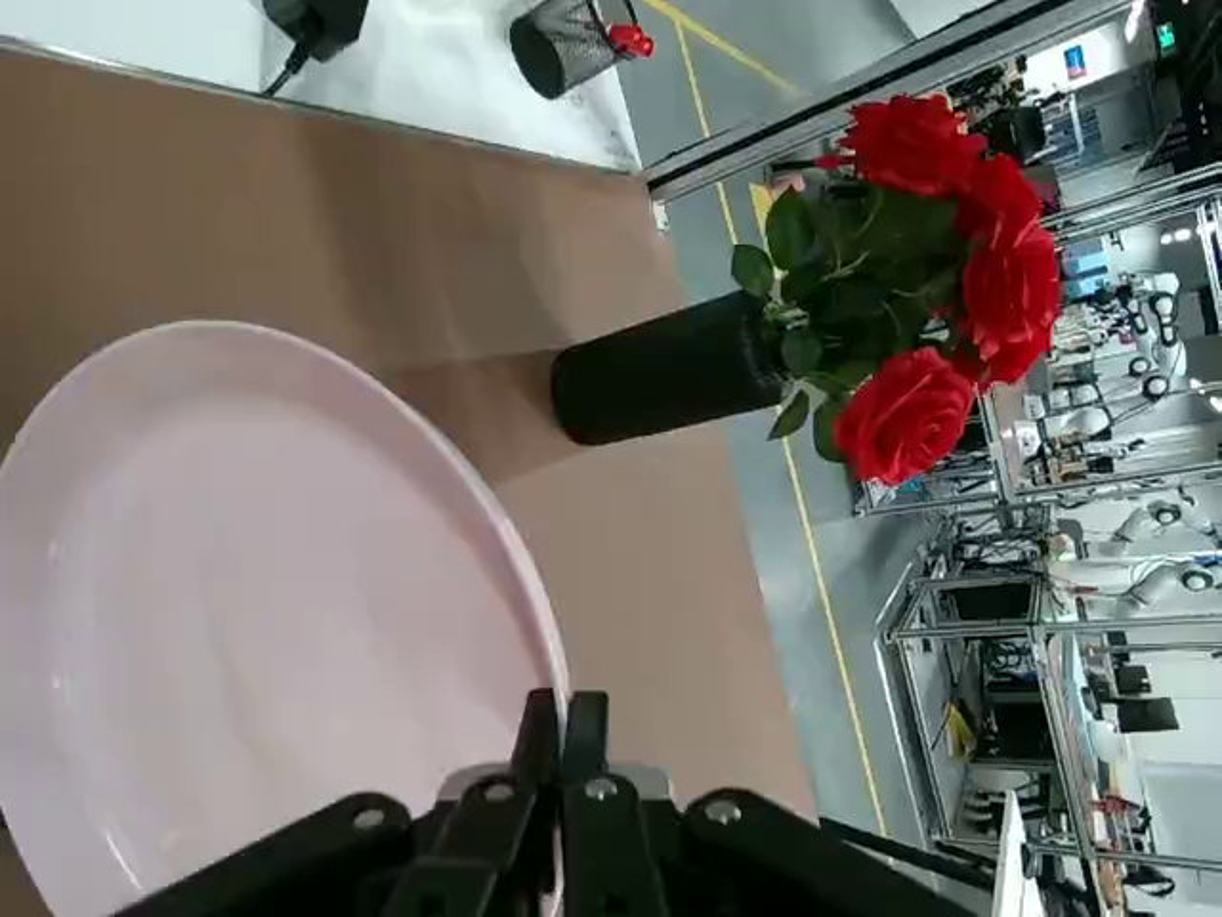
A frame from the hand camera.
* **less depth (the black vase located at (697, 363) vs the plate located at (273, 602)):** The plate
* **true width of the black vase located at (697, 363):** 89 millimeters
